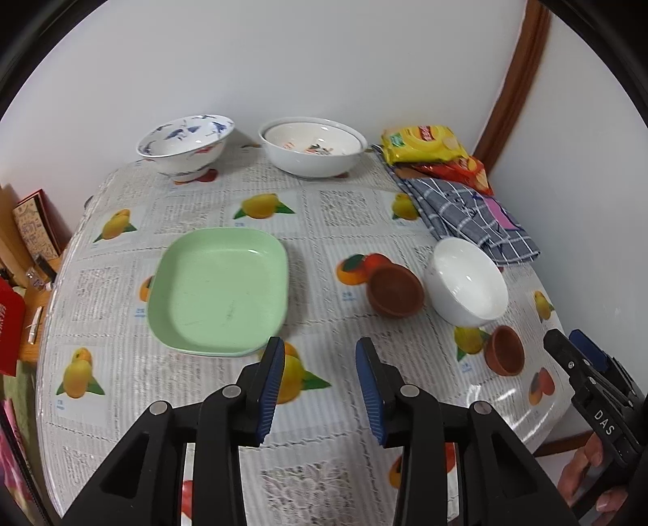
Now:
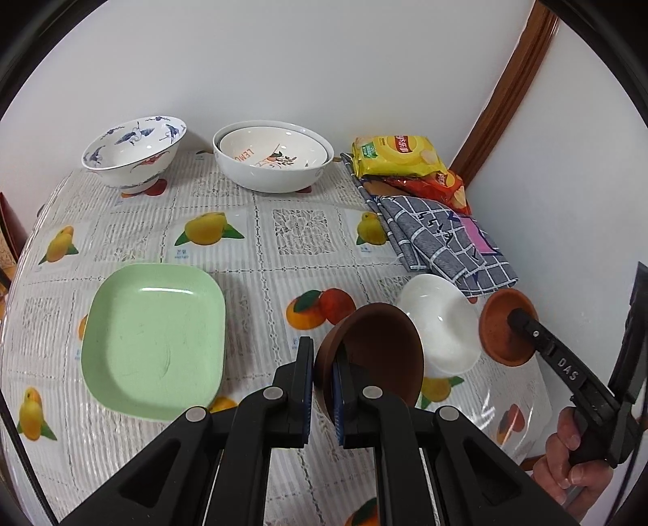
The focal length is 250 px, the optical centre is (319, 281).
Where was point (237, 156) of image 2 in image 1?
[282, 147]
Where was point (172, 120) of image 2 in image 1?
[218, 118]
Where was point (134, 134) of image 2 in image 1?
[181, 130]
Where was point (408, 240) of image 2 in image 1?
[437, 214]
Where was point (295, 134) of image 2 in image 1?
[331, 128]
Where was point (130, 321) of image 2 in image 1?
[195, 278]
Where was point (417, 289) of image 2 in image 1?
[446, 251]
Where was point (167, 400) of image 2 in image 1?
[230, 342]
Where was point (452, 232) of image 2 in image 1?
[477, 209]
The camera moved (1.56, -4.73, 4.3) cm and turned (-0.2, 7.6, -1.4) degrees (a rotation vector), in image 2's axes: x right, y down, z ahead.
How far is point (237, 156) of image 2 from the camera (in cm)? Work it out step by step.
Same point in image 1: (282, 147)
Lens distortion: too large to triangulate
Depth ~ 38.0 cm
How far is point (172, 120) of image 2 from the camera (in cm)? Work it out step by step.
Same point in image 1: (218, 118)
Lens distortion: too large to triangulate
Depth ~ 30.5 cm
